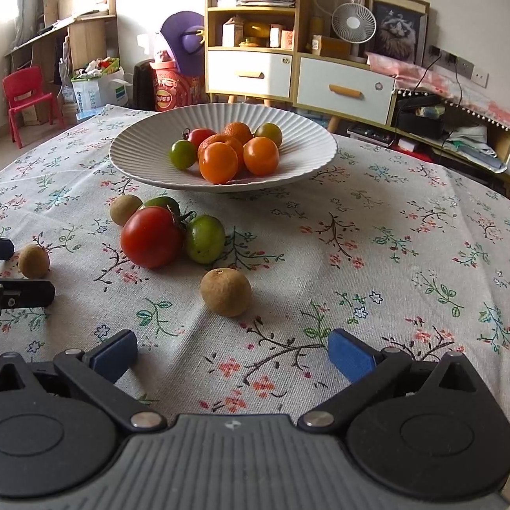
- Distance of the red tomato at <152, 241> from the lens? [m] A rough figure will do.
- 0.17 m.
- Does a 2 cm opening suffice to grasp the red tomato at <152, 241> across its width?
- No
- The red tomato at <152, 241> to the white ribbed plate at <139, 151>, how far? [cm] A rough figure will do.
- Around 14 cm, point to point.
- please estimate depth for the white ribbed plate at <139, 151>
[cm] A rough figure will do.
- 26 cm or so.
